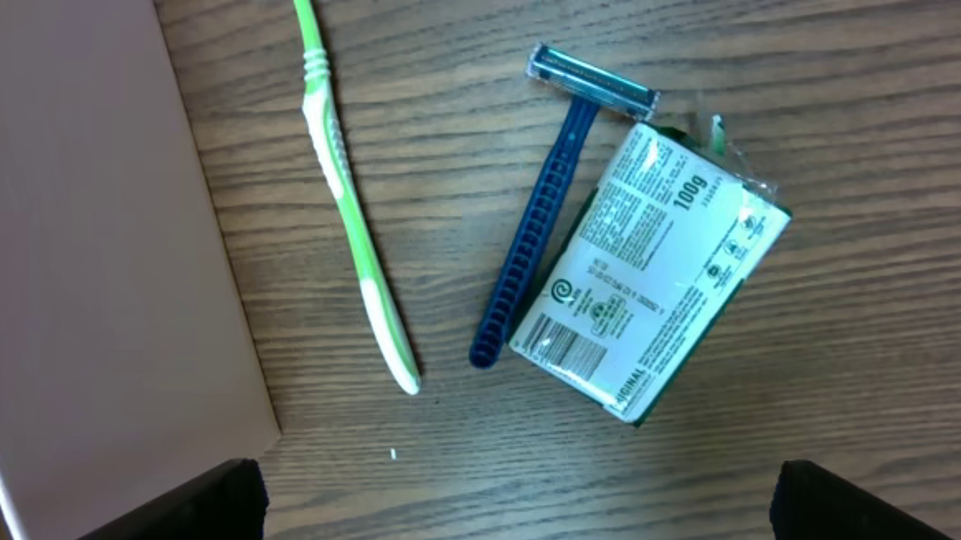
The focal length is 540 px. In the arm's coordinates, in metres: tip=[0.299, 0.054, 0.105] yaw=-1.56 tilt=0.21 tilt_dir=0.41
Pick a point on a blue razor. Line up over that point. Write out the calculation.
Blue razor: pixel (598, 88)
Spot straight below the gripper: (533, 337)
Gap right in the image ≈ 0.019 m
Gap up in the image ≈ 0.081 m
Image right, in the arm's axes = (cos(yaw), sin(yaw)) = (cos(-1.56), sin(-1.56)) = (0.011, -1.000)
Image up, in the arm's axes = (-sin(yaw), cos(yaw)) = (1.000, 0.011)
Move = gap right × image right + gap up × image up = 0.019 × (0.011, -1.000) + 0.081 × (1.000, 0.011) = (0.081, -0.018) m
New position = tip + move = (0.299, 0.054) + (0.081, -0.018) = (0.380, 0.036) m
Distance to move = √(0.081² + (-0.018)²) = 0.083 m
Lined up to begin with (within 0.02 m)? 0.083 ≥ 0.02, so no
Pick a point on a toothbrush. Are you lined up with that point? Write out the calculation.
Toothbrush: pixel (319, 101)
Spot straight below the gripper: (533, 337)
Gap right in the image ≈ -0.078 m
Gap up in the image ≈ 0.079 m
Image right, in the arm's axes = (cos(yaw), sin(yaw)) = (cos(-1.56), sin(-1.56)) = (0.011, -1.000)
Image up, in the arm's axes = (-sin(yaw), cos(yaw)) = (1.000, 0.011)
Move = gap right × image right + gap up × image up = -0.078 × (0.011, -1.000) + 0.079 × (1.000, 0.011) = (0.078, 0.079) m
New position = tip + move = (0.299, 0.054) + (0.078, 0.079) = (0.377, 0.133) m
Distance to move = √(0.078² + 0.079²) = 0.111 m
Lined up (within 0.02 m)? 0.111 ≥ 0.02, so no
